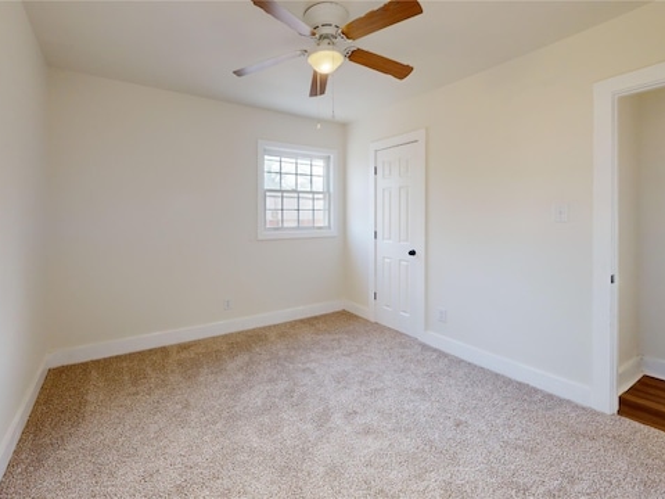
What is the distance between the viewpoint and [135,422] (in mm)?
2103

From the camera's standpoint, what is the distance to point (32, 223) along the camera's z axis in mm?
2337

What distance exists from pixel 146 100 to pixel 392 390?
347 centimetres

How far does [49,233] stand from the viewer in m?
2.81

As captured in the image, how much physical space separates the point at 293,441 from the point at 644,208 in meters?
3.36

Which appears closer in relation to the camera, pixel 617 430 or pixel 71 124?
pixel 617 430

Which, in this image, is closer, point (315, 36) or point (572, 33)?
point (315, 36)

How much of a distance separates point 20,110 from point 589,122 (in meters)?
3.76

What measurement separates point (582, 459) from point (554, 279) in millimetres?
1238

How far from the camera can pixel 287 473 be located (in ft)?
5.78

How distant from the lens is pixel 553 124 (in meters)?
2.75

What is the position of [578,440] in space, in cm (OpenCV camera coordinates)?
(143, 112, 218)

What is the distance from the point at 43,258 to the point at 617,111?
4.45 meters

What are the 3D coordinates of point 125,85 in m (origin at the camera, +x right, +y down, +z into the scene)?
(-1.98, -1.57, 3.11)

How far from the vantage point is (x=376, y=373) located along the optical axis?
298 centimetres

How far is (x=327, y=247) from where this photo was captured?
4705 mm

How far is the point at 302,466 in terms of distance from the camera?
5.96 ft

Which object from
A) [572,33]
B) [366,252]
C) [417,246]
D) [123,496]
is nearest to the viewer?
[123,496]

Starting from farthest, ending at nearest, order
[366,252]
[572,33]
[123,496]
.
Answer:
[366,252] > [572,33] > [123,496]

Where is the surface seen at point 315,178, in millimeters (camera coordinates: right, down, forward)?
(-256, -960, 4634)

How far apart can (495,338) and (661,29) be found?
235 cm

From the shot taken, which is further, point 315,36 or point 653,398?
point 653,398

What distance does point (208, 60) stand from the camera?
274 centimetres
